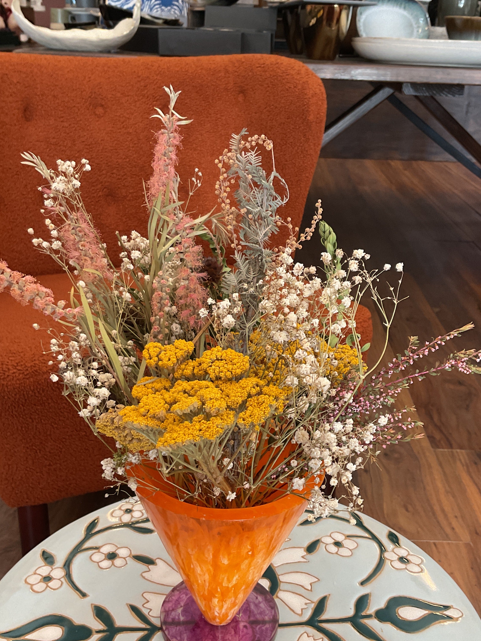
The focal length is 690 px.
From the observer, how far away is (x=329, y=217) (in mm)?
3402

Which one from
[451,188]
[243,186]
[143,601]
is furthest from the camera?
[451,188]

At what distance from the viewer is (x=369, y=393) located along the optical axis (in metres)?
0.57

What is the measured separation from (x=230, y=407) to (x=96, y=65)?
1.11 meters

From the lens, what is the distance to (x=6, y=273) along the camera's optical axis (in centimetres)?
51

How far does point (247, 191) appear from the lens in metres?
0.49

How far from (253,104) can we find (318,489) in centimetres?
105

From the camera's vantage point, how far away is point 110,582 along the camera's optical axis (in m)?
0.68

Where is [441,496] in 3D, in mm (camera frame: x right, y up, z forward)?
(423, -370, 1424)

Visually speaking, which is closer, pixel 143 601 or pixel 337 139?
pixel 143 601

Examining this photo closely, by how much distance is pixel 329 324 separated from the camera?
0.58m

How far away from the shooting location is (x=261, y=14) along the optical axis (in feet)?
6.30

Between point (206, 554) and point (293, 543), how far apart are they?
0.75 ft

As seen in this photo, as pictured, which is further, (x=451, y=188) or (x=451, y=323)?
(x=451, y=188)

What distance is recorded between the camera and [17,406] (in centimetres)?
104

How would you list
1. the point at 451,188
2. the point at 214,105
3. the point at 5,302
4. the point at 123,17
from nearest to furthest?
the point at 5,302 < the point at 214,105 < the point at 123,17 < the point at 451,188

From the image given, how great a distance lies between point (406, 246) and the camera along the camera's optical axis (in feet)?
10.0

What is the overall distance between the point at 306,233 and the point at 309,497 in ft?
0.70

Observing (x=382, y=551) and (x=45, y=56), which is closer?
(x=382, y=551)

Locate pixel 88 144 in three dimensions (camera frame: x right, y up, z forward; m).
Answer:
(-0.30, 0.34, 1.37)

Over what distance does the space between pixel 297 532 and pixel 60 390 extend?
45cm

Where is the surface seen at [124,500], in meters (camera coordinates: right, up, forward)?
(-0.13, -0.21, 0.78)

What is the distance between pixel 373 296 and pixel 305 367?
0.17 meters
